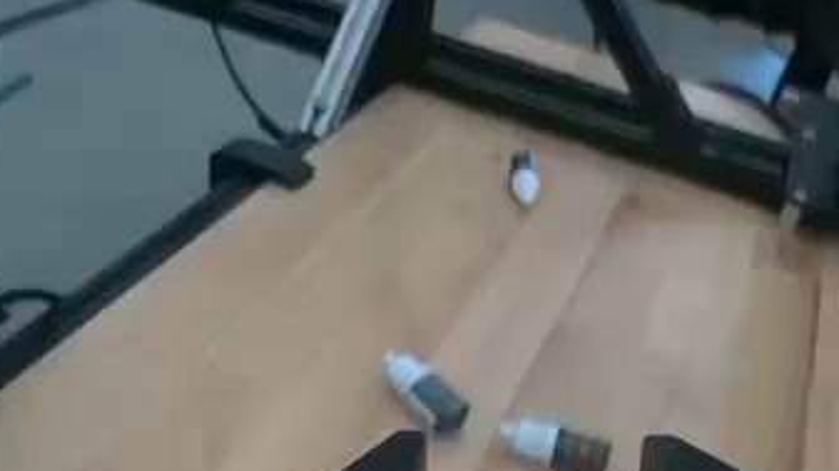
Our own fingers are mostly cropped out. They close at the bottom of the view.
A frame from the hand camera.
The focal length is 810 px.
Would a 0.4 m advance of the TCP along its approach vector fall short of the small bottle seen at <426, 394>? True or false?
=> false
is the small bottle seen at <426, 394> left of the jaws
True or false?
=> true
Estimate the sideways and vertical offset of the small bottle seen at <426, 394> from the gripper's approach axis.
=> 0.032 m left / 0.099 m down
